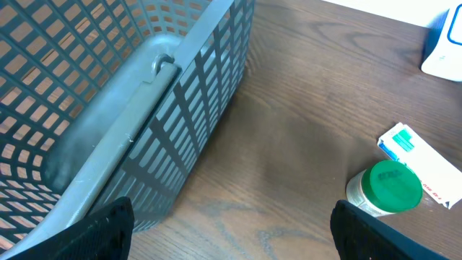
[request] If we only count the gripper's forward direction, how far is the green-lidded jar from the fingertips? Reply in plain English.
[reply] That'd be 0.163 meters.
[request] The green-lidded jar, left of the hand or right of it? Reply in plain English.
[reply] Right, judging by the image.
